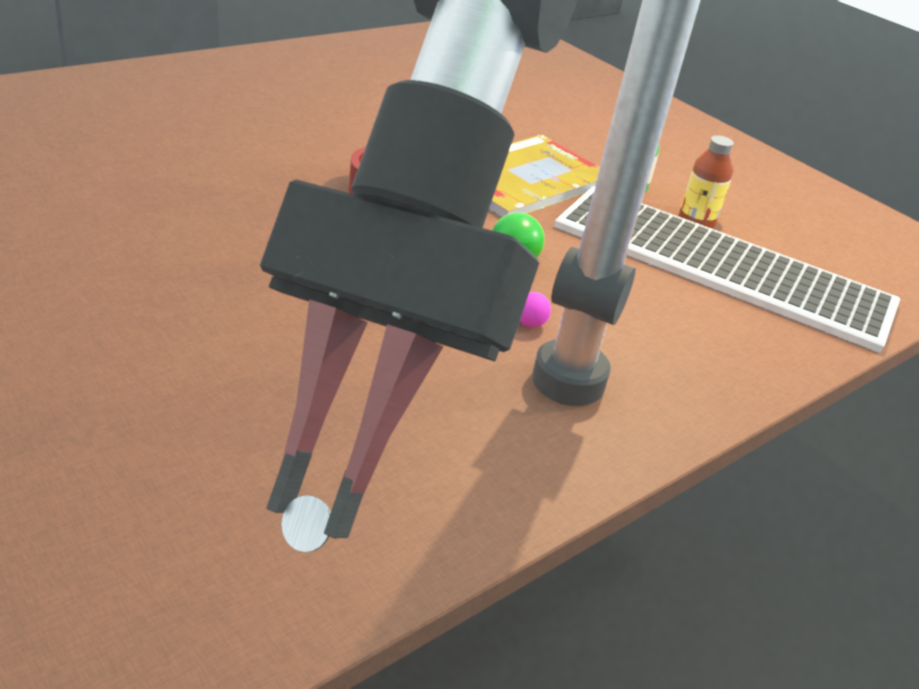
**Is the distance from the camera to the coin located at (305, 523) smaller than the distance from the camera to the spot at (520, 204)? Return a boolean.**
true

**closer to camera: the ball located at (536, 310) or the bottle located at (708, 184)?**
the ball

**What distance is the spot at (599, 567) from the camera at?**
approximately 5.8 ft

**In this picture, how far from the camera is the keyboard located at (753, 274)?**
approximately 4.0 ft

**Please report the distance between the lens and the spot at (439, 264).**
approximately 1.3 ft

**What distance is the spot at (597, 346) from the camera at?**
approximately 3.1 ft

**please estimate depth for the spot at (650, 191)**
approximately 4.6 ft

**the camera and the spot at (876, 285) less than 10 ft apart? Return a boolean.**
true

